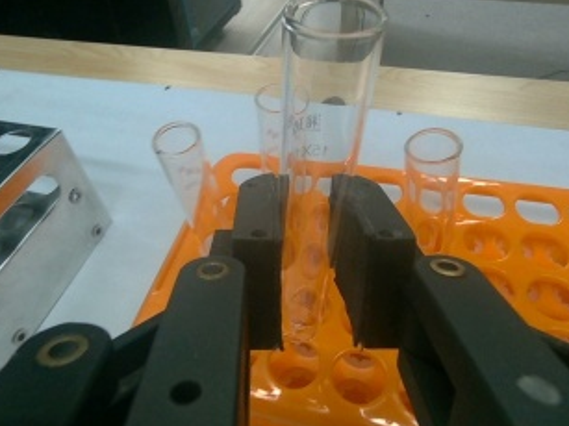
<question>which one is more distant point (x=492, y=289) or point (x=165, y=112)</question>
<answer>Point (x=165, y=112)</answer>
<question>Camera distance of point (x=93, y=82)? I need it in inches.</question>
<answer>14.7 inches</answer>
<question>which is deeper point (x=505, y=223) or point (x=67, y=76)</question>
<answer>Point (x=67, y=76)</answer>
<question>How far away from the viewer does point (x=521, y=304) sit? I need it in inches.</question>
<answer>5.9 inches</answer>
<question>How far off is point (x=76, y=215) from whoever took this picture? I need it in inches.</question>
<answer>8.9 inches</answer>
